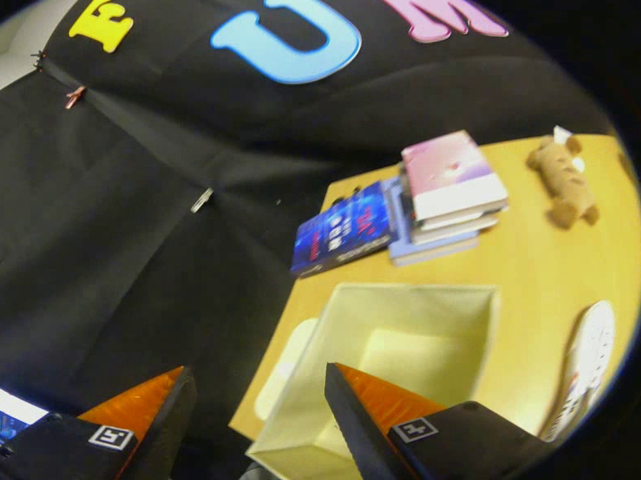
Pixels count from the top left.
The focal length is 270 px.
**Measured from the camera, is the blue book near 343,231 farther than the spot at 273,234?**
nope

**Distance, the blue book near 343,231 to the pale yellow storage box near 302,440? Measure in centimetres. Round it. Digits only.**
46

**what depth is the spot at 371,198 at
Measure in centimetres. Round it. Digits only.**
58

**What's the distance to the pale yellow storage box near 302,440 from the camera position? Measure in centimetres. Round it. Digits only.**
26

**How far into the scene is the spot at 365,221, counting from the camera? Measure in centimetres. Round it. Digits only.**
55

